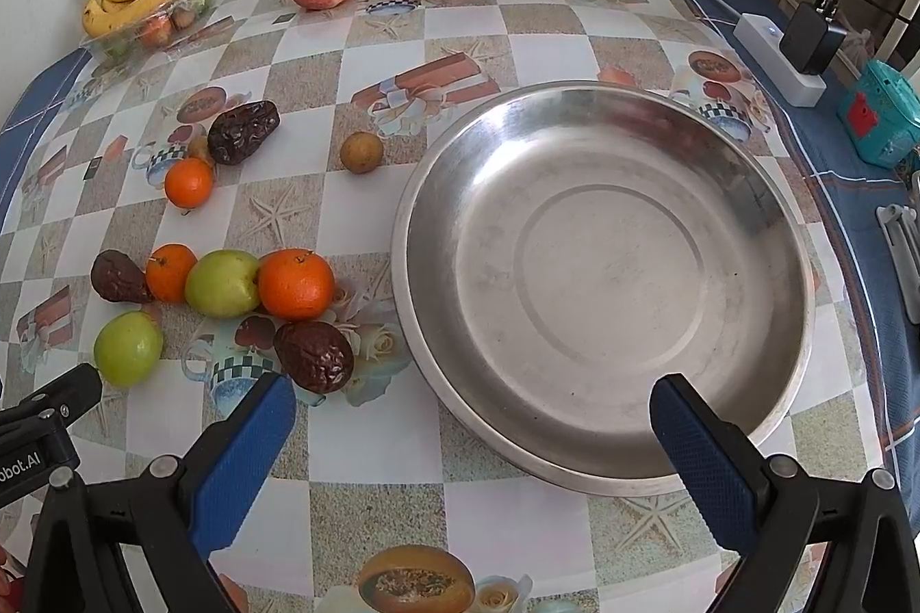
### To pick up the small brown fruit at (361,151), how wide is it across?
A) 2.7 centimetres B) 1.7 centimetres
A

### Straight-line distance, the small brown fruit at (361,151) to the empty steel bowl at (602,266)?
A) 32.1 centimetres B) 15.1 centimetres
B

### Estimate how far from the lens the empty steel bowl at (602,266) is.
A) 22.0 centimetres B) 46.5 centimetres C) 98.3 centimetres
A

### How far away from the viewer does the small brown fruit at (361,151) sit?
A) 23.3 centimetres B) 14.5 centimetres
A

